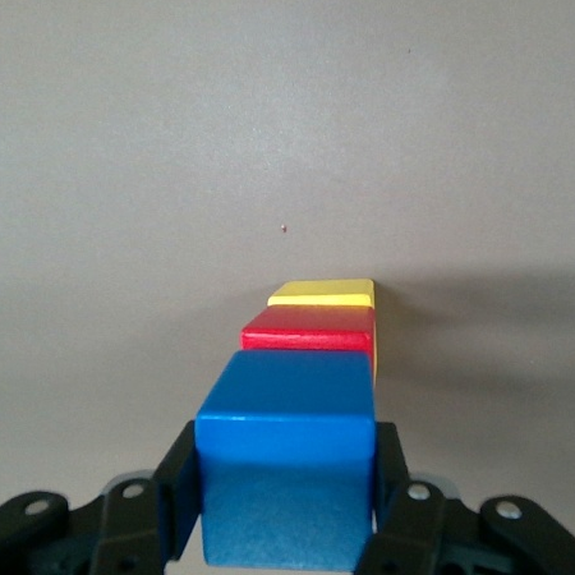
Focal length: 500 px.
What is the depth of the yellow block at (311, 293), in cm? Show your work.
Physical size ≈ 4.9 cm
Opposite edges: (272, 293), (373, 293)
Apparent size = 373 - 272 = 101 px
Depth = focal length × physical size / apparent size = 500 × 4.9 / 101 = 24.3 cm
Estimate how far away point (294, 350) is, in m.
0.170
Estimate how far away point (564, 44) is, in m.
0.246
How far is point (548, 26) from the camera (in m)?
0.246
